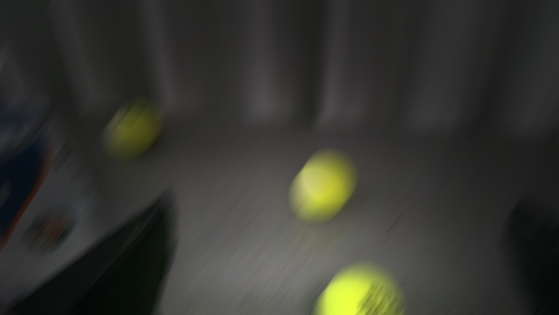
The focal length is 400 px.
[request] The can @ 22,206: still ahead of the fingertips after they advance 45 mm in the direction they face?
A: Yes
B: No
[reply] A
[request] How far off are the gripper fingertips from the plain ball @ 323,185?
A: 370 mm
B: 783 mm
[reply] A
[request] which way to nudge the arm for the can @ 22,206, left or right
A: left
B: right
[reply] A
